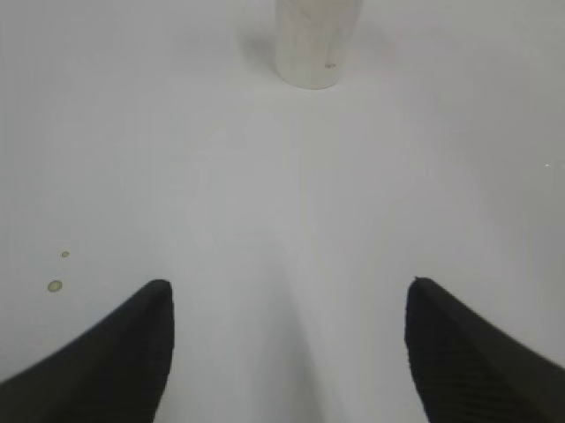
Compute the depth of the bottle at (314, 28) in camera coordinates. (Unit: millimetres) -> 296 mm.
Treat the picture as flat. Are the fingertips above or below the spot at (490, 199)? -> Below.
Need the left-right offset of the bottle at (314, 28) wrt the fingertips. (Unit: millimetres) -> 18 mm right.
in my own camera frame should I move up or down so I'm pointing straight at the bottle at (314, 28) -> Up.
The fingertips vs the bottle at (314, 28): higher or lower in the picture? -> Lower.
